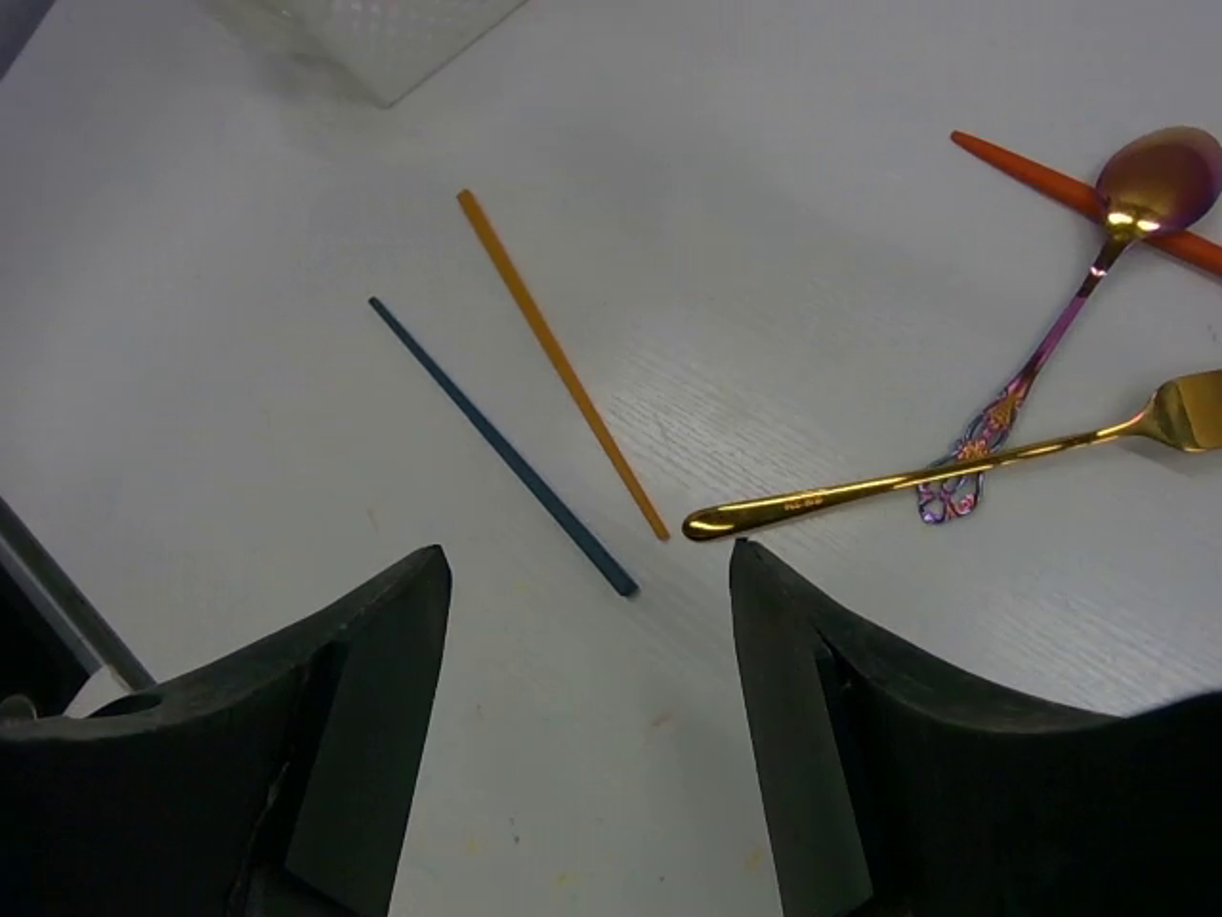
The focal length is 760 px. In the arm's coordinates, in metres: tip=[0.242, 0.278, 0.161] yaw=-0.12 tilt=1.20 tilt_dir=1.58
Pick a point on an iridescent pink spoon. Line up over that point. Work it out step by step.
Iridescent pink spoon: pixel (1159, 182)
Going straight down, the gripper lands at: (719, 624)
Gap right in the picture ≈ 0.158 m
Gap up in the picture ≈ 0.134 m
Picture right, in the arm's axes = (cos(yaw), sin(yaw)) = (cos(-0.12), sin(-0.12)) = (0.993, -0.120)
Picture up, in the arm's axes = (-sin(yaw), cos(yaw)) = (0.120, 0.993)
Move = gap right × picture right + gap up × picture up = 0.158 × (0.993, -0.120) + 0.134 × (0.120, 0.993) = (0.173, 0.114) m
Target = tip + move = (0.242, 0.278) + (0.173, 0.114) = (0.415, 0.392) m
Distance to move = √(0.173² + 0.114²) = 0.207 m
Lined up already (within 0.02 m)? 0.207 ≥ 0.02, so no
